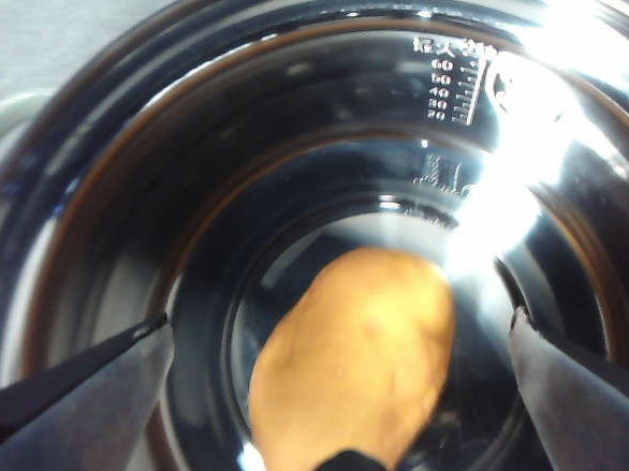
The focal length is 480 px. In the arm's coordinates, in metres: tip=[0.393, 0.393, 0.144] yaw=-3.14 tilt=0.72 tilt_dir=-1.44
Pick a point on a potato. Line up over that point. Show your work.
Potato: pixel (355, 353)
Spot straight below the gripper: (346, 333)
Gap right in the image ≈ 0.003 m
Gap up in the image ≈ -0.006 m
Image right, in the arm's axes = (cos(yaw), sin(yaw)) = (cos(-3.14), sin(-3.14)) = (-1.000, -0.002)
Image up, in the arm's axes = (-sin(yaw), cos(yaw)) = (0.002, -1.000)
Move = gap right * image right + gap up * image up = 0.003 * (-1.000, -0.002) + (-0.006) * (0.002, -1.000) = (-0.003, 0.006) m
Target = tip + move = (0.393, 0.393) + (-0.003, 0.006) = (0.390, 0.399) m
Length of the move = sqrt((-0.003)^2 + 0.006^2) = 0.007 m
Lined up before the move (within 0.02 m)? 0.007 < 0.02, so yes
